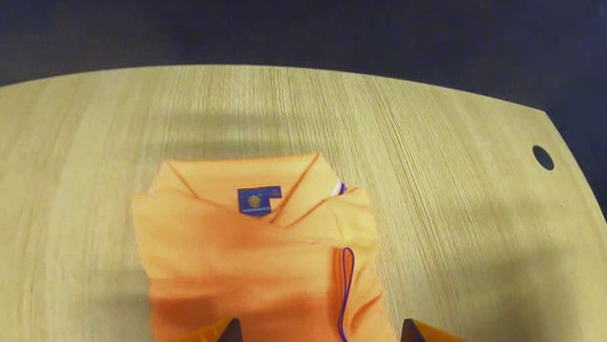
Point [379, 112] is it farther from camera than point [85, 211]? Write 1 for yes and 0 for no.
1
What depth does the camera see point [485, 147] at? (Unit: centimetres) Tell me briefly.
The camera is separated from point [485, 147] by 41.2 cm.
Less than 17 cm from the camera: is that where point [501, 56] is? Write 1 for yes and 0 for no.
0
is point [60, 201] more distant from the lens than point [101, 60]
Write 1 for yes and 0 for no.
0
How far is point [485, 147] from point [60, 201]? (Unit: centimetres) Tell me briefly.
The actual distance between point [485, 147] and point [60, 201] is close to 54.7 cm.
